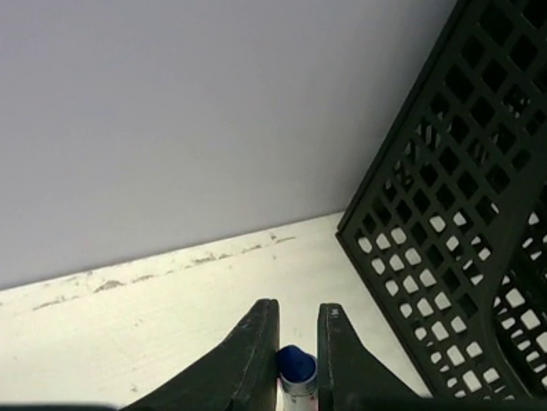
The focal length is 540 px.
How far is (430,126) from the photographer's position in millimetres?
351

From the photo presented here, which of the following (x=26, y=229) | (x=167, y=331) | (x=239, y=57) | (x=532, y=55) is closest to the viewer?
(x=532, y=55)

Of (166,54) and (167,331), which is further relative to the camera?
(167,331)

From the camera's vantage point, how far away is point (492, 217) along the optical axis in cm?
31.9

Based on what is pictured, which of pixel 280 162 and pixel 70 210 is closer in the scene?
pixel 70 210

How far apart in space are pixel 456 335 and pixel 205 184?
20.3cm

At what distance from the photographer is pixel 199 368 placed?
9.7 centimetres

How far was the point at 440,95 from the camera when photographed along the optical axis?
1.103 feet

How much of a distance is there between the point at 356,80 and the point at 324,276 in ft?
0.530

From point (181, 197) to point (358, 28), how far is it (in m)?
0.161

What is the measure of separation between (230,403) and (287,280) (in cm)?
35.3

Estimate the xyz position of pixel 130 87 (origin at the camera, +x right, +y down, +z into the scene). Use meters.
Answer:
(-0.074, -0.060, 0.292)

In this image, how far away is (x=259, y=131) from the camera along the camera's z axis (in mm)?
361

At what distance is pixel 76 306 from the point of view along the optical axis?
0.377m

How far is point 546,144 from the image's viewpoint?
271 mm

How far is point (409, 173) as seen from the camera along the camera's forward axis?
372mm

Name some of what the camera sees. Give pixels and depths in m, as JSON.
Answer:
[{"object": "pen", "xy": [299, 402], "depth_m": 0.135}]

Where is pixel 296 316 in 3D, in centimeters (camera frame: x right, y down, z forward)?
(1.8, 8.6, 41.1)
